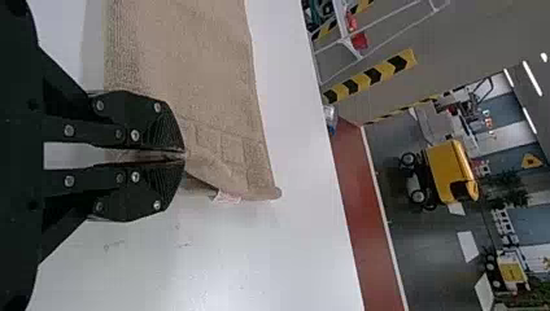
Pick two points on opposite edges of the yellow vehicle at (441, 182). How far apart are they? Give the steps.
Actual span ≈ 70.0 cm
Edge pixels: (431, 148), (447, 202)
Apparent span = √((447 - 431)² + (202 - 148)²) = 56 px
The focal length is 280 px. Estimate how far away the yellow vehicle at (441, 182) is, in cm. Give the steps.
Depth = focal length · actual span / apparent span = 280 · 70.0 / 56 = 350.0 cm
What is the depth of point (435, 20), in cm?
186.1
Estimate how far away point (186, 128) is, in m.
0.24
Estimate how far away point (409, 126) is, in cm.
521.5
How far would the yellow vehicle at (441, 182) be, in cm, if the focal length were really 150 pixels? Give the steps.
Depth = focal length · actual span / apparent span = 150 · 70.0 / 56 = 187.5 cm
